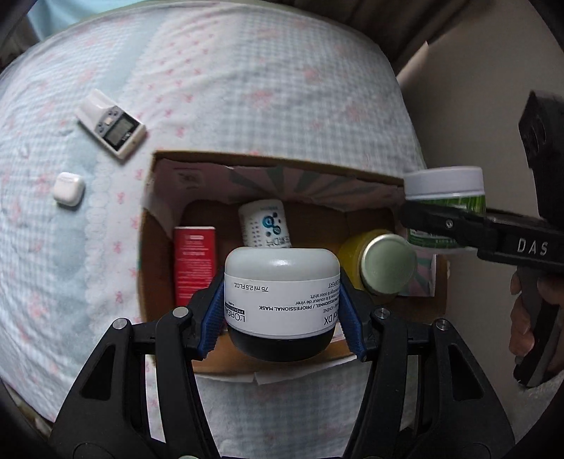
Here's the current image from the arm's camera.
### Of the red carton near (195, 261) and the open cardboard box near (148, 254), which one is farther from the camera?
The red carton.

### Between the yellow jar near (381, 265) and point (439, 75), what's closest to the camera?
The yellow jar near (381, 265).

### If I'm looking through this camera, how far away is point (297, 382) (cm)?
About 25.3 cm.

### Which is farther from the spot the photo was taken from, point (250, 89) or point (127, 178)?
Point (250, 89).

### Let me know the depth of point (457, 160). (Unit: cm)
About 39.6 cm.

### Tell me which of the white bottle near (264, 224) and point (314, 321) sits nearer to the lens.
Point (314, 321).

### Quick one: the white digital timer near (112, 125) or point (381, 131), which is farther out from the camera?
Point (381, 131).

